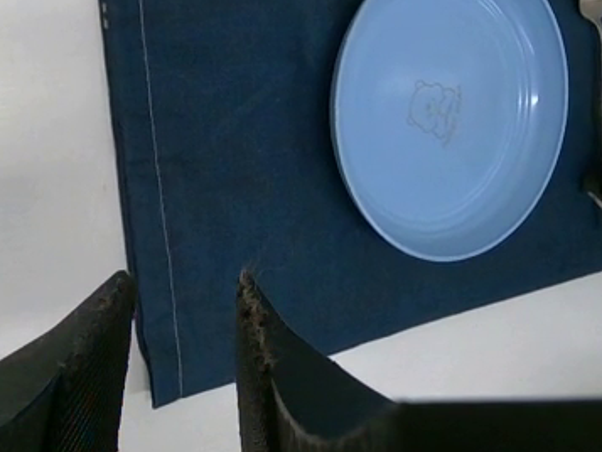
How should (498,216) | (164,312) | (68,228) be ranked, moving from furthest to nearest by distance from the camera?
(498,216) > (164,312) > (68,228)

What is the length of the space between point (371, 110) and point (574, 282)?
0.859 feet

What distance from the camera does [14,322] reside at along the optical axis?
32.6 cm

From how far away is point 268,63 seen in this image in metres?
0.38

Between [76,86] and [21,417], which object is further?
[76,86]

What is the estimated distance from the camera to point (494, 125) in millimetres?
487

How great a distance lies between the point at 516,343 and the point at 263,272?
0.25m

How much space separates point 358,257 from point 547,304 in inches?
8.04

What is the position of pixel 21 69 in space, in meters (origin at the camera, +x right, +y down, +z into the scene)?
(-0.136, -0.076, 0.306)

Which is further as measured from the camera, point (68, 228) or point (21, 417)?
point (68, 228)

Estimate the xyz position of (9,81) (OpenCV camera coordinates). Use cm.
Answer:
(-14.1, -7.0, 30.4)

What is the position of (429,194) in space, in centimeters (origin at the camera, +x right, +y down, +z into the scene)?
(8.4, -2.1, 46.0)

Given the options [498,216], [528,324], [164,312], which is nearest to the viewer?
[164,312]

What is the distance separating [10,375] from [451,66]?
0.41m

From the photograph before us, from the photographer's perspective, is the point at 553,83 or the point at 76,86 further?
the point at 553,83

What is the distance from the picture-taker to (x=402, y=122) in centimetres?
43.9

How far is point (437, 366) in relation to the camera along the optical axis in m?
0.51

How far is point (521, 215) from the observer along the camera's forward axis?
19.04 inches

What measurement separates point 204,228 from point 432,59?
0.19 m

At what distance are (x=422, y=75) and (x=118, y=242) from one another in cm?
22.6

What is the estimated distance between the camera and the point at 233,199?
0.38m

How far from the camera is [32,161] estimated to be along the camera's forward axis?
31.8 centimetres

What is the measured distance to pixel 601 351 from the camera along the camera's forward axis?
614mm
